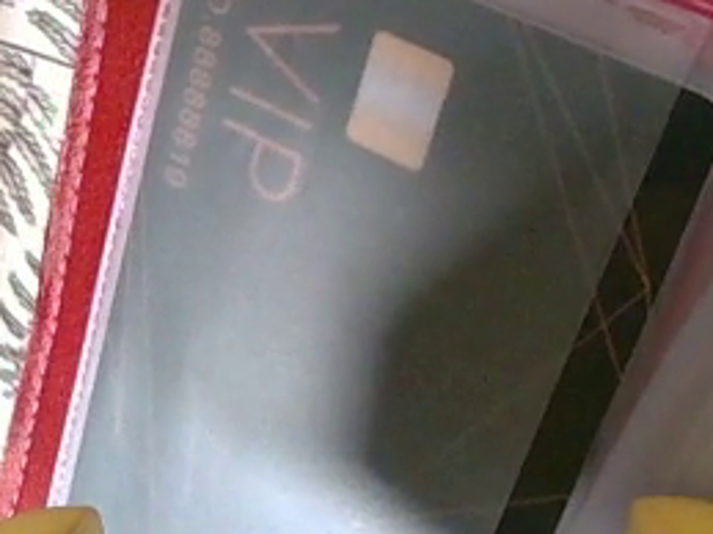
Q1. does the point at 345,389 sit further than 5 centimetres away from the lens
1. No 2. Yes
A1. 2

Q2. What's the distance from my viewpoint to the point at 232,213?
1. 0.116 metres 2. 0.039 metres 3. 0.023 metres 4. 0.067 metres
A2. 1

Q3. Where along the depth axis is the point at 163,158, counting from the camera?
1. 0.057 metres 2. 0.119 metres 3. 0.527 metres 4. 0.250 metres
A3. 2

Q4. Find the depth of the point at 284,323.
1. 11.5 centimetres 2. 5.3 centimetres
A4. 1

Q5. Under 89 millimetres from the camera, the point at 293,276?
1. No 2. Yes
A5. 1

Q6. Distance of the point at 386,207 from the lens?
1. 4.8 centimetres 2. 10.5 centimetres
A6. 2

